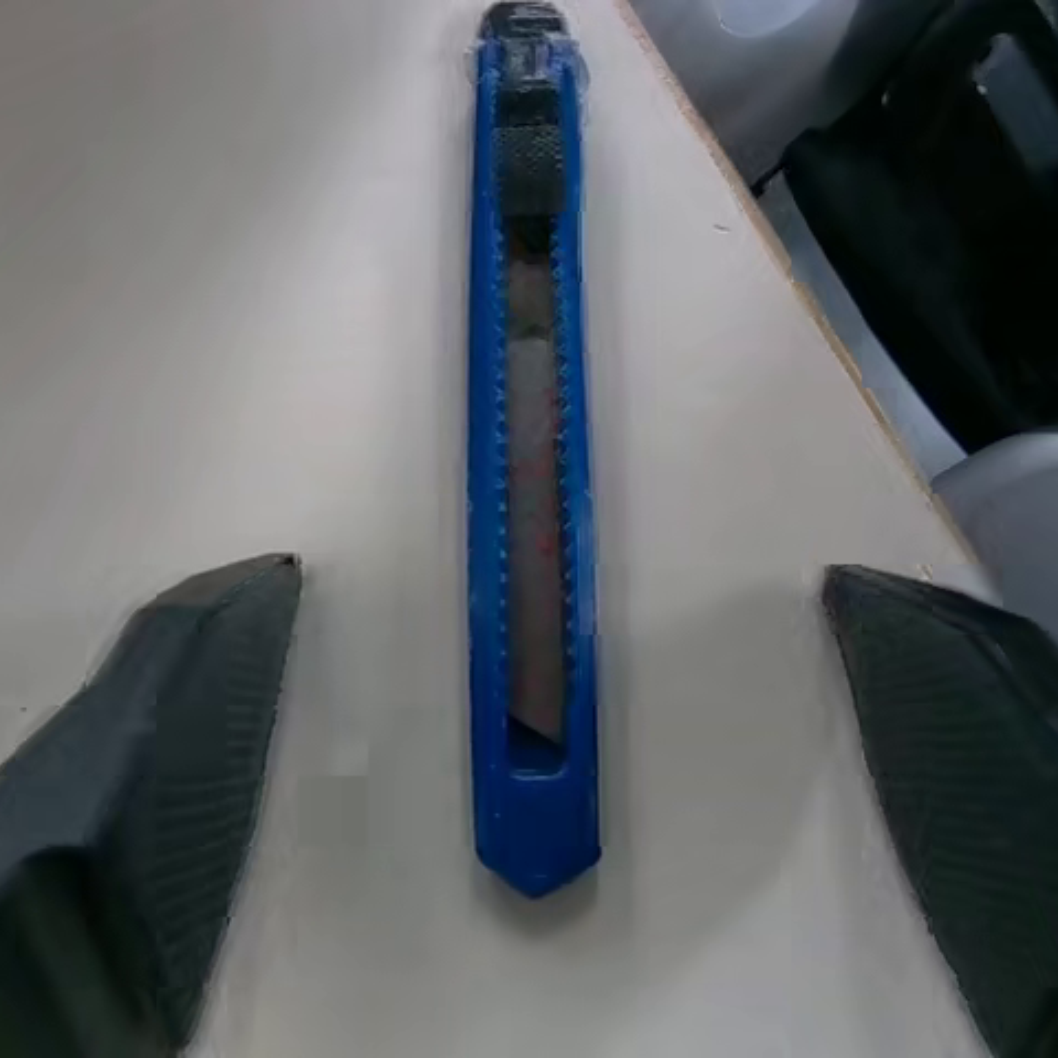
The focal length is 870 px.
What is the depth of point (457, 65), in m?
0.126
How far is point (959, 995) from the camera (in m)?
0.081
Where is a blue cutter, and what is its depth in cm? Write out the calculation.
Location: (532, 494)
Edges: (468, 450), (587, 448)
Apparent span = √((587 − 468)² + (450 − 448)²) = 119 px
True span ≈ 1.4 cm
Distance from the camera = focal length × true span ÷ apparent span = 870 × 1.4 ÷ 119 = 10.2 cm
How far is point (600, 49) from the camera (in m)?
0.124
